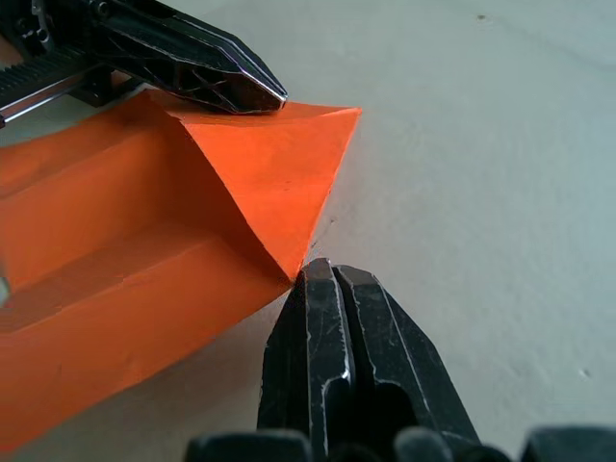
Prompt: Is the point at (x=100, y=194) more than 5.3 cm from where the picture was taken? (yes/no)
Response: yes

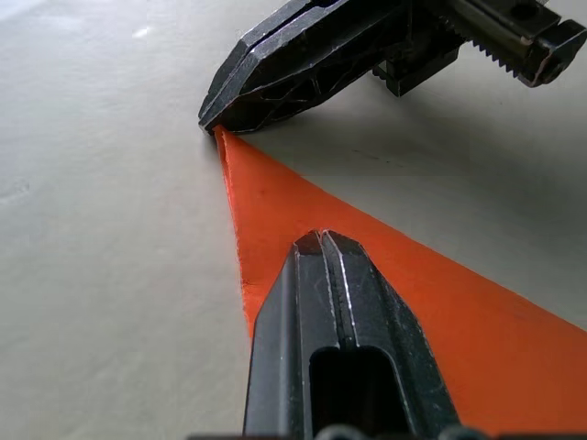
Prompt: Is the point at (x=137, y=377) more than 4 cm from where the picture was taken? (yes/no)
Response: yes

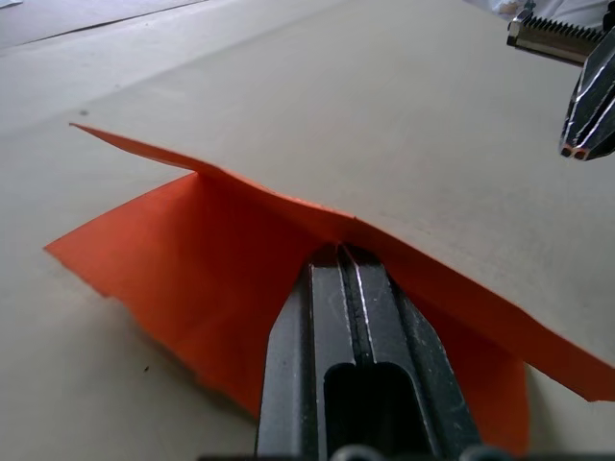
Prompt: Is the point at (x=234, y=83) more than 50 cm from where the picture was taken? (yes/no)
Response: no

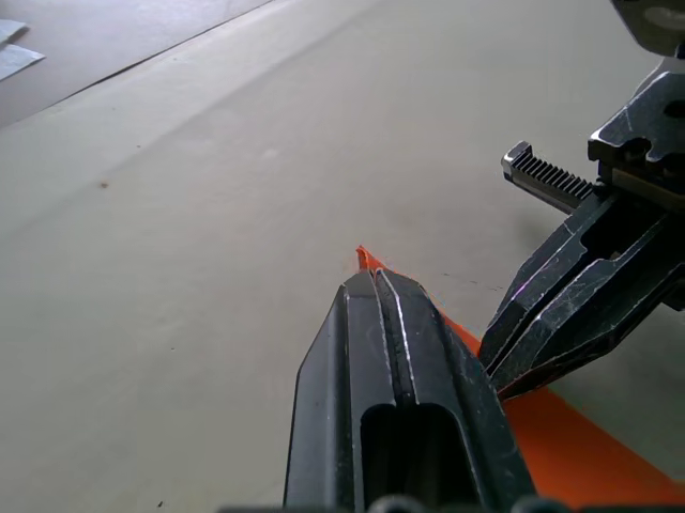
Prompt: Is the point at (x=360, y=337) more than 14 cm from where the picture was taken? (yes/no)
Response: no

